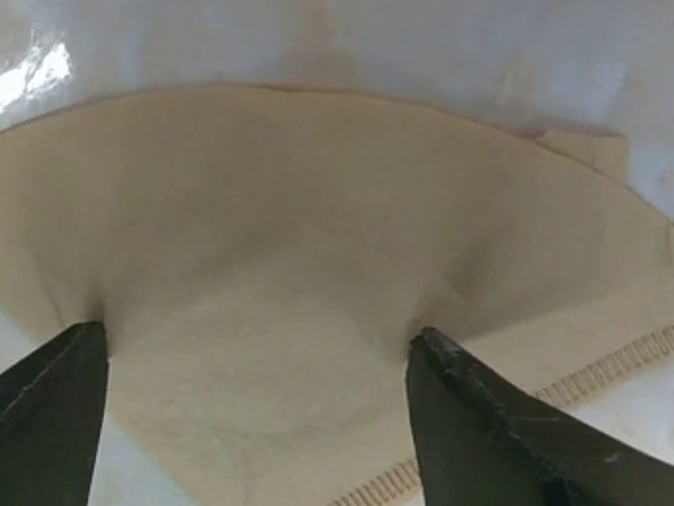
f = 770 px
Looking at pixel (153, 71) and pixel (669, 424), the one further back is pixel (669, 424).
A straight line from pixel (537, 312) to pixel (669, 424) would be 4.3 centimetres long.
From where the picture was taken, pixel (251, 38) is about 12.1 centimetres away.
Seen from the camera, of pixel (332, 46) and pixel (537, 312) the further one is pixel (537, 312).
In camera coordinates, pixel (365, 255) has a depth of 14.1 centimetres.
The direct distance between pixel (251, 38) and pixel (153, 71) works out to 1.7 centimetres.
